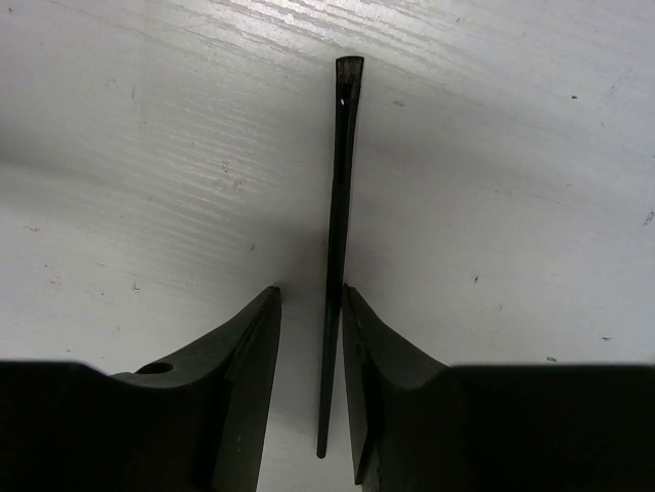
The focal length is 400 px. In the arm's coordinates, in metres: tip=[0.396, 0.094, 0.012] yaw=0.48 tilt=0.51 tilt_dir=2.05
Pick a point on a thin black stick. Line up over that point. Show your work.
Thin black stick: at (349, 66)
Going straight down, the gripper lands at: (310, 296)
Error right in the picture ~ 0.012 m
Error up in the picture ~ 0.078 m
Picture right, in the arm's axes = (cos(yaw), sin(yaw)) = (cos(0.48), sin(0.48)) = (0.887, 0.462)
Picture up, in the arm's axes = (-sin(yaw), cos(yaw)) = (-0.462, 0.887)
Move = error right * picture right + error up * picture up = 0.012 * (0.887, 0.462) + 0.078 * (-0.462, 0.887) = (-0.025, 0.075) m
New position = tip + move = (0.396, 0.094) + (-0.025, 0.075) = (0.371, 0.169) m
Distance to move = sqrt((-0.025)**2 + 0.075**2) = 0.079 m
Lined up before moving (within 0.02 m)? 0.079 >= 0.02, so no
